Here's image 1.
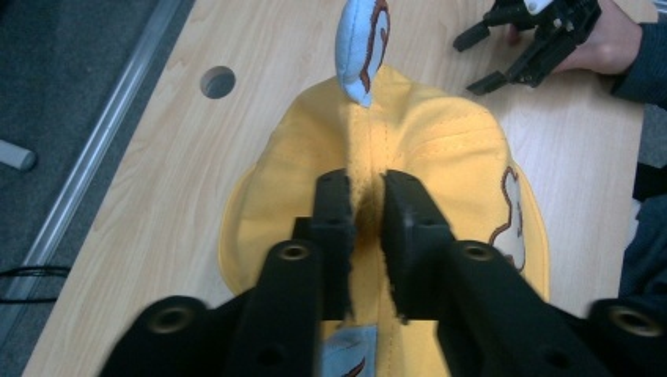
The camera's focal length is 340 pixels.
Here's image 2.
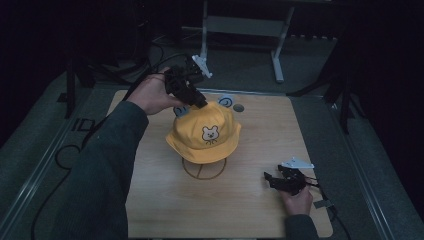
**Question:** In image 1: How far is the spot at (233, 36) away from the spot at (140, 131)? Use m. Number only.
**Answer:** 0.181

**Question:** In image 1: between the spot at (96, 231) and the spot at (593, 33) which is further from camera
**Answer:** spot at (96, 231)

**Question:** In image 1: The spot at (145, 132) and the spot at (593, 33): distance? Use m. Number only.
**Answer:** 0.538

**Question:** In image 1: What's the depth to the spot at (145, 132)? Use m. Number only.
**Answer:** 0.455

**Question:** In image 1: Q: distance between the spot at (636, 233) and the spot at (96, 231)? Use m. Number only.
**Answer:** 0.658

